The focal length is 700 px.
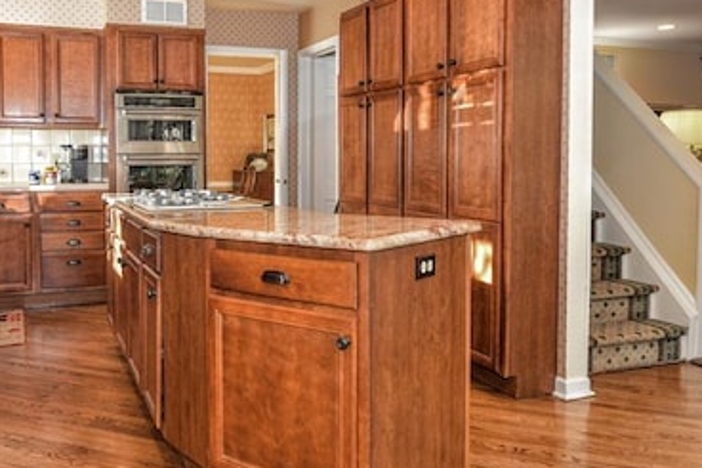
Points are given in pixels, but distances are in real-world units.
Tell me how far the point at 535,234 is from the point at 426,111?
92 centimetres

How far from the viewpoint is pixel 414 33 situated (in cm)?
390

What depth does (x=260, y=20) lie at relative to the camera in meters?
6.38

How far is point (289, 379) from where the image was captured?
214 centimetres

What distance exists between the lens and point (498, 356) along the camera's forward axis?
136 inches

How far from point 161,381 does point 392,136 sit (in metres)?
2.15

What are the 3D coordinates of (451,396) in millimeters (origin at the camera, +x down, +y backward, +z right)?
(514, -2340, 313)

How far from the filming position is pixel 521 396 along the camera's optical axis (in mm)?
3471

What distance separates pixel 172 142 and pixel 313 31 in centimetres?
167

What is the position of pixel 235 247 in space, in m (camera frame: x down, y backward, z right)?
(0.04, -2.20, -0.37)

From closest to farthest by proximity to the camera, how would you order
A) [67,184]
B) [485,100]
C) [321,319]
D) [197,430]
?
[321,319] → [197,430] → [485,100] → [67,184]

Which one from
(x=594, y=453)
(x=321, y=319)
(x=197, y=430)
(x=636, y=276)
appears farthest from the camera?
(x=636, y=276)

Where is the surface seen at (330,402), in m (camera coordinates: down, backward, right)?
(0.48, -2.07, -0.06)

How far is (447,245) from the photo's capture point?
2283 mm

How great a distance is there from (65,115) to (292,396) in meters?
4.22

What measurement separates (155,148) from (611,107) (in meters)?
3.38

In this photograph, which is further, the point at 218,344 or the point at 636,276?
the point at 636,276

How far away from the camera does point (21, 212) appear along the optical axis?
201 inches

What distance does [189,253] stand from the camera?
7.68 feet

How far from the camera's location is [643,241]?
4623 mm

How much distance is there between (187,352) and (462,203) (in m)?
1.73

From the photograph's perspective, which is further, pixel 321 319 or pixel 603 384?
pixel 603 384

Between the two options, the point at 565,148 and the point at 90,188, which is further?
the point at 90,188
